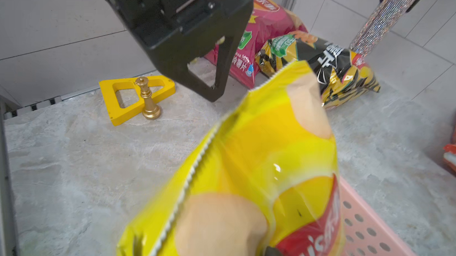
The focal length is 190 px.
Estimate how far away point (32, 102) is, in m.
0.370
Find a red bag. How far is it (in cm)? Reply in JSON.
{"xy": [272, 21], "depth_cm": 35.8}
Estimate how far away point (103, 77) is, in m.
0.413
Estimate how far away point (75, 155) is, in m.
0.291
